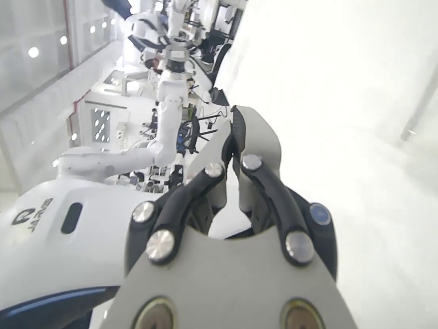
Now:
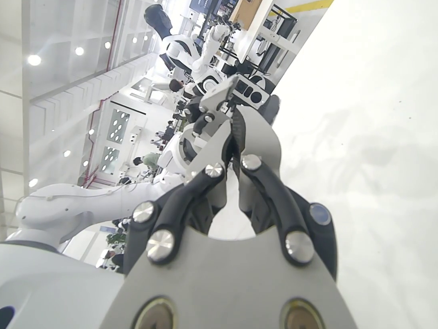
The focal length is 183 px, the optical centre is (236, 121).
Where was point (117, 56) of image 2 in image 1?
[78, 51]
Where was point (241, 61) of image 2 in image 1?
[208, 30]
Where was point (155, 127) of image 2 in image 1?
[140, 118]
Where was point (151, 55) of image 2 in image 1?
[115, 43]
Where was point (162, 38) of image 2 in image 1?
[124, 19]
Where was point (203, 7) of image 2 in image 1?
out of view
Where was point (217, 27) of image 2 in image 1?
out of view
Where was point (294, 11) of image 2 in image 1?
out of view
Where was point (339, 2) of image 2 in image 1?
out of view
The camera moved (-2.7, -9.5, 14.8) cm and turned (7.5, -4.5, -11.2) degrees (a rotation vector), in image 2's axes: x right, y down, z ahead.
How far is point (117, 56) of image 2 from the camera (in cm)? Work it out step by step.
Same point in image 1: (78, 51)
Lens distortion: too large to triangulate
Depth ≈ 511.9 cm
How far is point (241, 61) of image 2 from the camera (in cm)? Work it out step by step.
Same point in image 1: (208, 30)
Lens distortion: small
Without the rotation = (208, 30) rotated by (-7.5, 4.5, 11.2) degrees = (238, 56)
Disparity in y = 56 - 61 = -5 px, too small to triangulate
Depth ≈ 148.3 cm
